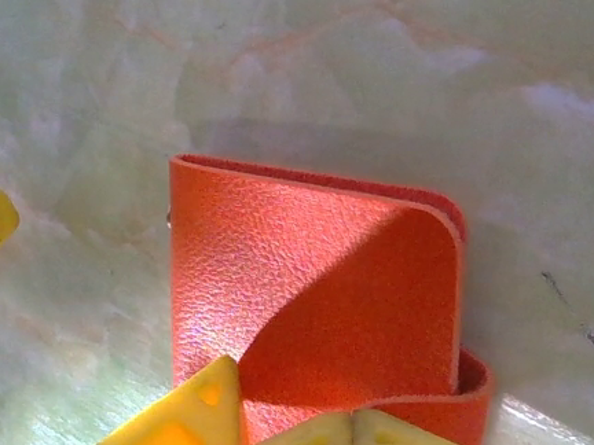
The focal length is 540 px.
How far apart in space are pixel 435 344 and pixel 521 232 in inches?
1.02

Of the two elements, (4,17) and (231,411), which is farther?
(4,17)

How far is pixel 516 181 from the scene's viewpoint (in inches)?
3.68

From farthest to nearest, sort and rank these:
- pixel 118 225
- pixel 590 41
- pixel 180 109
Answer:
1. pixel 118 225
2. pixel 180 109
3. pixel 590 41

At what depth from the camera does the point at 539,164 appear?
0.297ft

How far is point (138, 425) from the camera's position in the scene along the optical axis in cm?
10.0

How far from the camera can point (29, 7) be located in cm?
16.3

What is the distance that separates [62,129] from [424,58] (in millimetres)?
114

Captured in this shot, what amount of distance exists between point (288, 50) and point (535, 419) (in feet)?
0.30

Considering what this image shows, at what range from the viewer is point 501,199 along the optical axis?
95mm

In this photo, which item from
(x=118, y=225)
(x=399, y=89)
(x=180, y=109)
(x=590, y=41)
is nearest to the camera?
(x=590, y=41)

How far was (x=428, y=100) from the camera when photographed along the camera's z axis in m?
0.10

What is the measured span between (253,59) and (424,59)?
4.0cm

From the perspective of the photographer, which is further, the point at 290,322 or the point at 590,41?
the point at 290,322

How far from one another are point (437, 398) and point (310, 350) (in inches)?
1.14

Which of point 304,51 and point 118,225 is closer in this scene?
point 304,51

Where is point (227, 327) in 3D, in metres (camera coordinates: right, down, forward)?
(-0.016, 0.024, 0.126)

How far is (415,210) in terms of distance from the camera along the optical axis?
0.10m

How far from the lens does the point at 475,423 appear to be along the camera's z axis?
0.321ft

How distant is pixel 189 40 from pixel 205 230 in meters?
0.05

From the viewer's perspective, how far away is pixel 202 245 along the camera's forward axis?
125 mm

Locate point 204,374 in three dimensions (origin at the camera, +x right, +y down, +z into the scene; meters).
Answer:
(-0.019, 0.032, 0.114)

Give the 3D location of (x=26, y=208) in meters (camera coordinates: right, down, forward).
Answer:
(-0.089, -0.005, 0.183)
